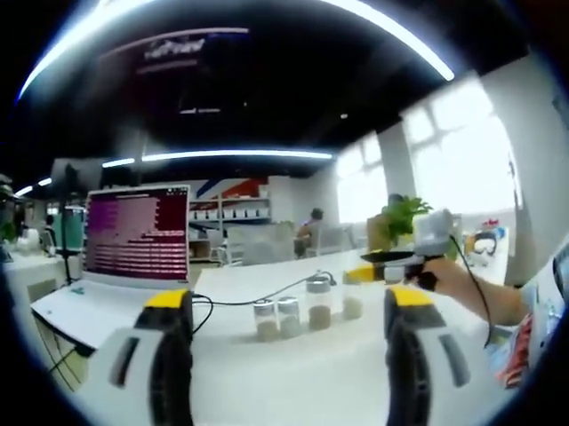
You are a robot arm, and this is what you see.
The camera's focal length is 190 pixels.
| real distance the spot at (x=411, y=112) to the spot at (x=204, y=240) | 18.2 feet |
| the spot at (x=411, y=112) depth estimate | 7.3 feet |
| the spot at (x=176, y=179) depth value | 15.2 feet |
